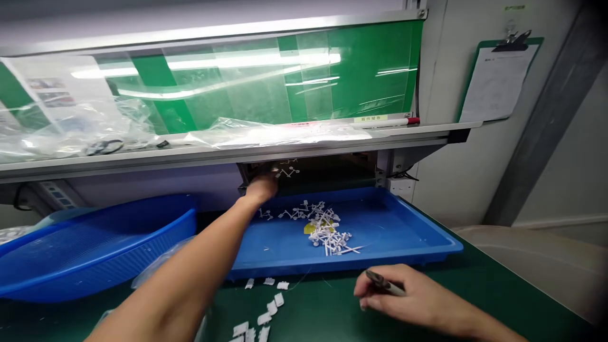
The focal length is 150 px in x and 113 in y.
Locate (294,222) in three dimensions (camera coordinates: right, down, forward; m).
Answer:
(-0.056, 0.245, 0.537)

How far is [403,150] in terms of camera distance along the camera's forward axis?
1.805 feet

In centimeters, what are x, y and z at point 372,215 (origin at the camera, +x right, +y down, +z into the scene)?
(23.1, 21.8, 55.9)

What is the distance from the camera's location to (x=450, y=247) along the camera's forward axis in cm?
31.4

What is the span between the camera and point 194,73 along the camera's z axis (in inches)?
16.39

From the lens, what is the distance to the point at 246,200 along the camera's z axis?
1.079 ft

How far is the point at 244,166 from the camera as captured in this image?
0.656 meters

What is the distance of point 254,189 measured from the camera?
14.72 inches

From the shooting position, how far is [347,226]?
0.491 meters

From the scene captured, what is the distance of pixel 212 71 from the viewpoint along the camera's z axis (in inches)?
16.62

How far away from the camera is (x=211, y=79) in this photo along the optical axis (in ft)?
1.409

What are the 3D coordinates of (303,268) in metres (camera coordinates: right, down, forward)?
(-0.015, 0.270, 0.316)
